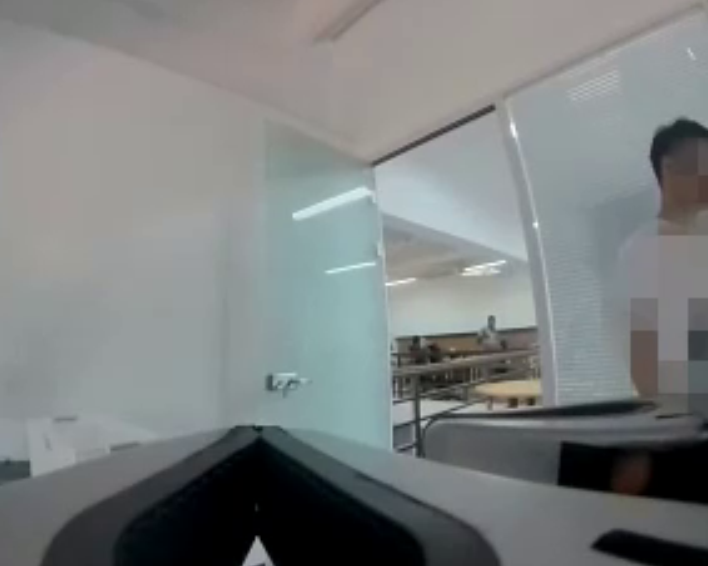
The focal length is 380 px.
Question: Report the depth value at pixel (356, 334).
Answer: 2147 millimeters.

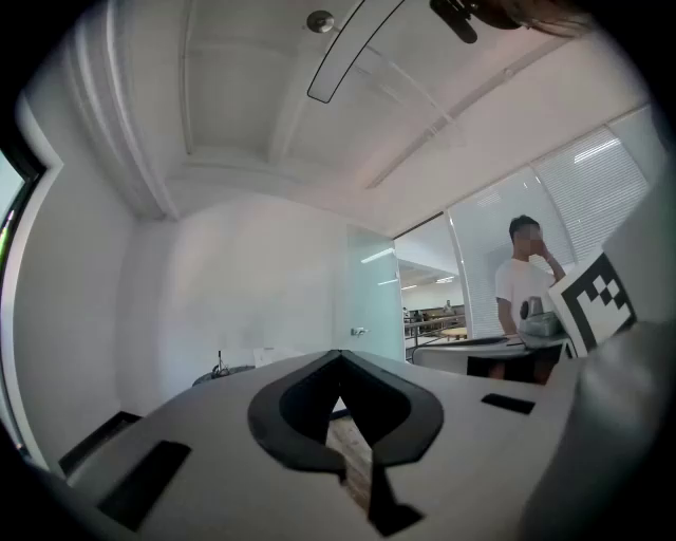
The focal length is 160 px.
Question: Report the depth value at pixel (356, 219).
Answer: 2310 millimeters.

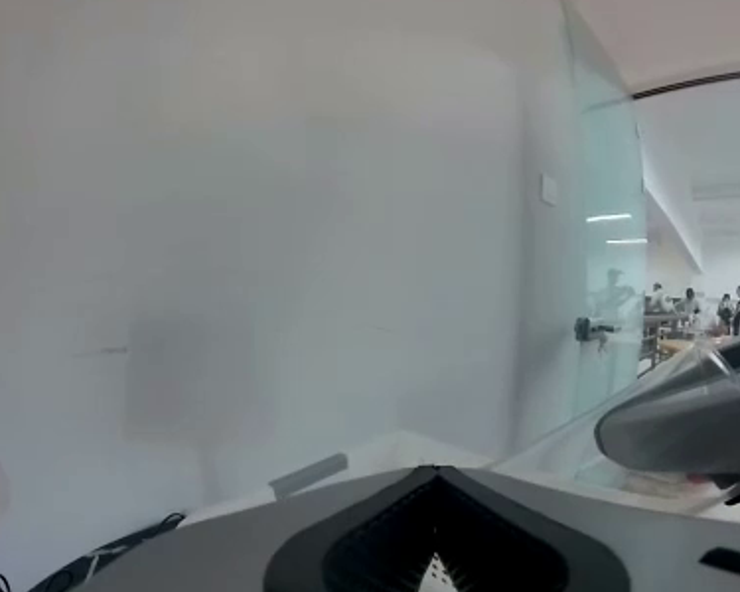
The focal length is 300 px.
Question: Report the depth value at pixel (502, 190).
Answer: 738 millimeters.

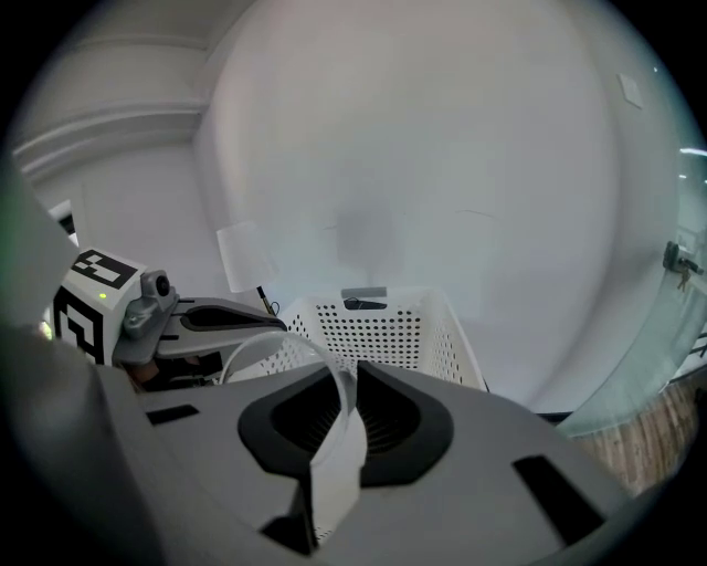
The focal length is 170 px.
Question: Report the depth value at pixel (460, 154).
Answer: 307 millimeters.

